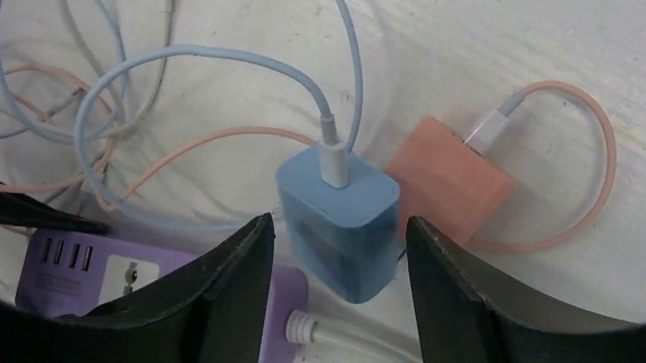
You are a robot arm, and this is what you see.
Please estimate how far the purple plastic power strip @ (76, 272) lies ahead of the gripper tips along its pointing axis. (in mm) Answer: That'd be 25 millimeters.
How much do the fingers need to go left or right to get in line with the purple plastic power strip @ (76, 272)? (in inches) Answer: About 5.4 inches left, I think.
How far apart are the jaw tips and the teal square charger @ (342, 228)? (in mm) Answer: Roughly 19 millimeters.
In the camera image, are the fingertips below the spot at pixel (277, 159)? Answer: Yes.
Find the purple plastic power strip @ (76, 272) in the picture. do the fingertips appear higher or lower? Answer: The fingertips are higher in the picture.
